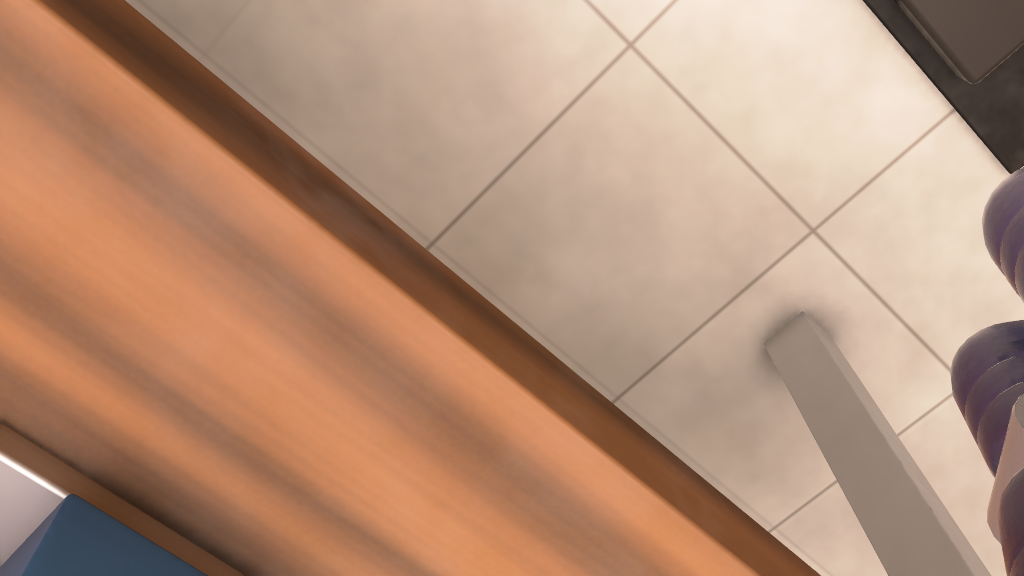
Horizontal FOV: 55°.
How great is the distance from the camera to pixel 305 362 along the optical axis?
0.28m

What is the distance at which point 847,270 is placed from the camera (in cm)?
110.6

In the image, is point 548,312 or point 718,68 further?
point 548,312

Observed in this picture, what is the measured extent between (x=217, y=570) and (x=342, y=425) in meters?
0.07

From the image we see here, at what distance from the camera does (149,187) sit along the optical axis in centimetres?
25.2

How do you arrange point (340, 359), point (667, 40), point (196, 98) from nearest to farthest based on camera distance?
point (196, 98)
point (340, 359)
point (667, 40)

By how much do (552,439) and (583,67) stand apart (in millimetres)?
749

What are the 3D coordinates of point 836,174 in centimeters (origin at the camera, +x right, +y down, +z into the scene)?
(35.1, -12.3, 105.3)

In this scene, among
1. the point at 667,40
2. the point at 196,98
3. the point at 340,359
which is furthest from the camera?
the point at 667,40

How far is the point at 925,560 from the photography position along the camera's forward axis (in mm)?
785

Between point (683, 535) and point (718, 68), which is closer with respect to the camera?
point (683, 535)

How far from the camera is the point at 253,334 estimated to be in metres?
0.27

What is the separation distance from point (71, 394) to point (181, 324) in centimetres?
4.1

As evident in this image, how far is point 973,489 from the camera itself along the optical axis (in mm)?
1257

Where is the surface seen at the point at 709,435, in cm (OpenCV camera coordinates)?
(24.4, 18.2, 120.2)

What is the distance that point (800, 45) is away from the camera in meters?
0.99

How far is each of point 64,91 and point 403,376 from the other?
116mm

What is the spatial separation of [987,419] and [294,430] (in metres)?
0.21

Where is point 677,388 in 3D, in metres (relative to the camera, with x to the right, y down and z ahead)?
(0.199, 0.121, 1.169)

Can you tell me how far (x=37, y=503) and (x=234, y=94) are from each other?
131 millimetres

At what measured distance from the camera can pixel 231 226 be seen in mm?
258

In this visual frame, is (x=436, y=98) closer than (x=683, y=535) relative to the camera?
No

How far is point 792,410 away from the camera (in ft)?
3.90
